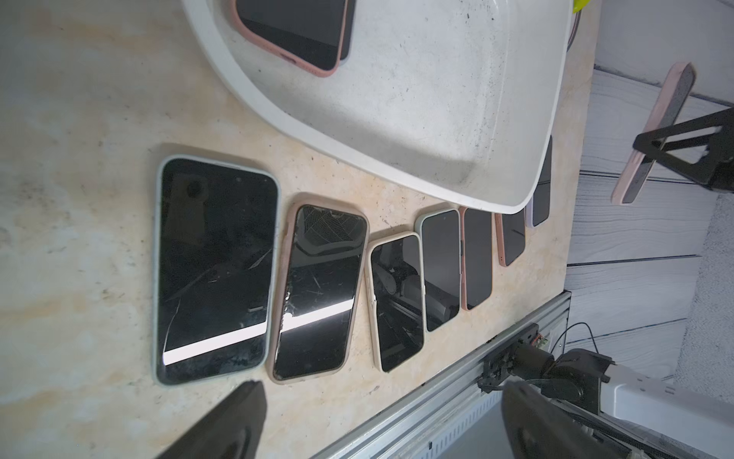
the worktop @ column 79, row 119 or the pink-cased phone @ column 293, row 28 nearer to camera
The worktop.
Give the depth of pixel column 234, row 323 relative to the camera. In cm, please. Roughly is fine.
20 centimeters.
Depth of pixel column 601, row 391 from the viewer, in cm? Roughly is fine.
37 centimeters.
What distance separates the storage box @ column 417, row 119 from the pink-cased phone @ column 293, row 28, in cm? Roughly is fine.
14 centimeters.
